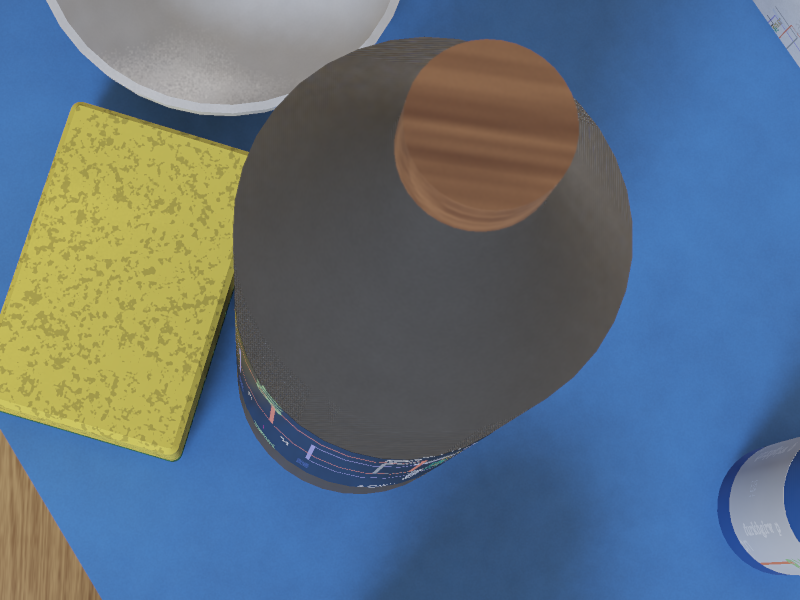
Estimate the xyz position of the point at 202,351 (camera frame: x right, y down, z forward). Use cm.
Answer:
(-6.7, 1.8, 52.8)

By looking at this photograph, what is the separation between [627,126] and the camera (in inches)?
23.37

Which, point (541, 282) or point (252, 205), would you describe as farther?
point (252, 205)

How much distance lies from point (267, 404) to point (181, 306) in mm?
110

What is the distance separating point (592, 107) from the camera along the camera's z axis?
0.594m

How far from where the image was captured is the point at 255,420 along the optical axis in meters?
0.507

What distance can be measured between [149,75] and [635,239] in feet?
0.624

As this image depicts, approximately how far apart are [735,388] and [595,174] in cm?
28.1

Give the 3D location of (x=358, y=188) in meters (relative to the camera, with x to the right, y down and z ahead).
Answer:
(-0.008, -0.021, 0.293)

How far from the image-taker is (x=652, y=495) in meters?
0.569

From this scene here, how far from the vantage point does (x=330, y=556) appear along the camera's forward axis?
55.3cm

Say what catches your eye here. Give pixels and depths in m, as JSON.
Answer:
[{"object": "sponge", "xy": [122, 283], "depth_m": 0.529}]

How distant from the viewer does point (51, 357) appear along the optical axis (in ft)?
1.714

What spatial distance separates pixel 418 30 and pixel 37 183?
15.4cm

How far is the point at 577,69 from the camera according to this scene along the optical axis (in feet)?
1.955

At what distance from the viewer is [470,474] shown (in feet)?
1.849

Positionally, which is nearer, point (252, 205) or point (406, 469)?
point (252, 205)
